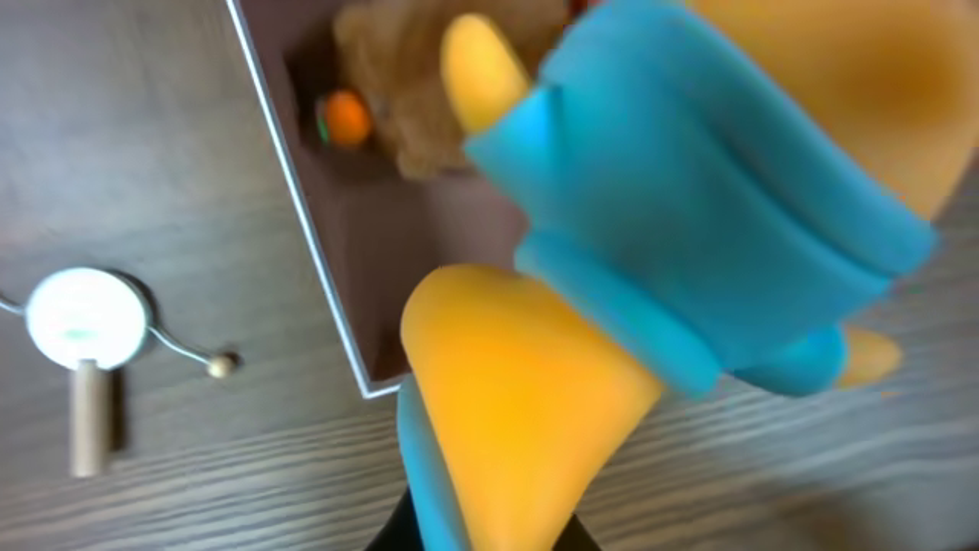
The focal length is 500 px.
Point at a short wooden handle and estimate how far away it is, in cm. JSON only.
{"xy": [89, 381], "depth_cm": 24.2}
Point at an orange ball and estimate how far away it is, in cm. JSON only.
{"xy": [344, 114], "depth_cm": 20.8}
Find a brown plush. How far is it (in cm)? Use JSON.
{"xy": [389, 31], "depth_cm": 19.2}
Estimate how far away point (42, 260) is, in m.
0.24
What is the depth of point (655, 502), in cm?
31.2
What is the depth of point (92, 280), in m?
0.24
